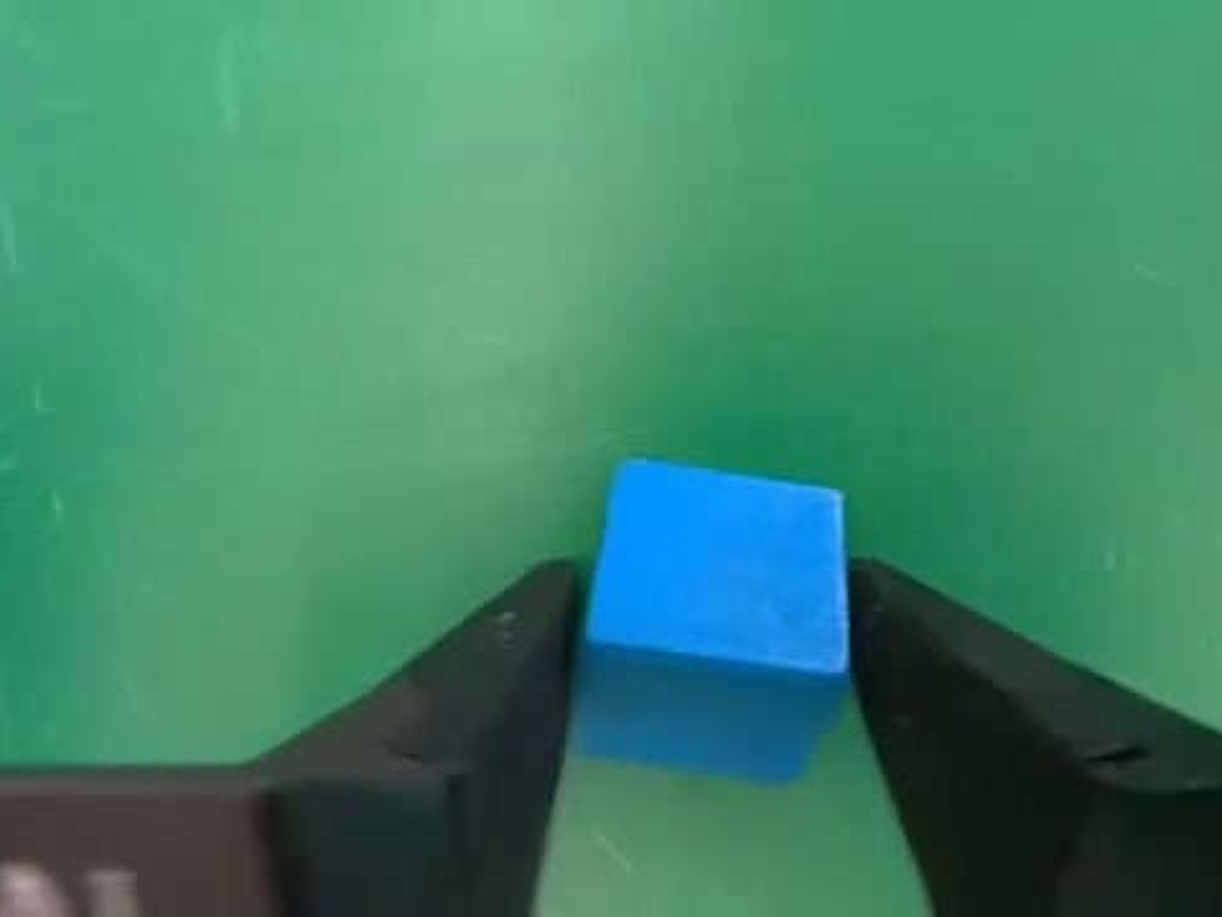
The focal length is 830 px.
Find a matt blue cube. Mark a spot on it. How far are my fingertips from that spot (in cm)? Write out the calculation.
Where the fingertips would meet: pixel (709, 610), depth ≈ 11.0 cm
Matt blue cube: pixel (719, 612), depth ≈ 9.8 cm
Ahead = object depth - fingertip depth = 9.8 - 11.0 = -1.2 cm
Right of the fingertips ≈ 0.0 cm
Down from the fingertips ≈ -0.2 cm
Total distance = √(ahead² + right² + down²) = √((-1.2)² + 0.0² + (-0.2)²) = 1.2 cm
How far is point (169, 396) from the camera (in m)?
0.116
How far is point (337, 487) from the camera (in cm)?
11.7
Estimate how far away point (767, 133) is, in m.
0.115
